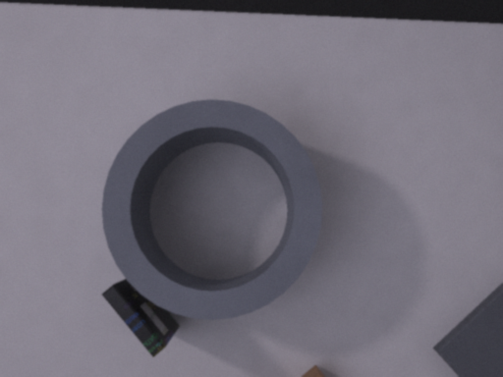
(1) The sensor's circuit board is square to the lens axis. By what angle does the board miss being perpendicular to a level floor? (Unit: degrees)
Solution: 86 deg.
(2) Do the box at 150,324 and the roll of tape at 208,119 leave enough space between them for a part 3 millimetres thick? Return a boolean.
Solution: True
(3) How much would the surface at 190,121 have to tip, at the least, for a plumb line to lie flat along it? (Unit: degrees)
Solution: 90 deg.
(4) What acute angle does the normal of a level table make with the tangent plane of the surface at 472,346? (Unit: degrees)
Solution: 90 deg.
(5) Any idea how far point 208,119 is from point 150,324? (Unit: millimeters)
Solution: 99 millimetres.
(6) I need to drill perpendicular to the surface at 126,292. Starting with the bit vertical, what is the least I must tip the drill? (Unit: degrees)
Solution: 89 deg.
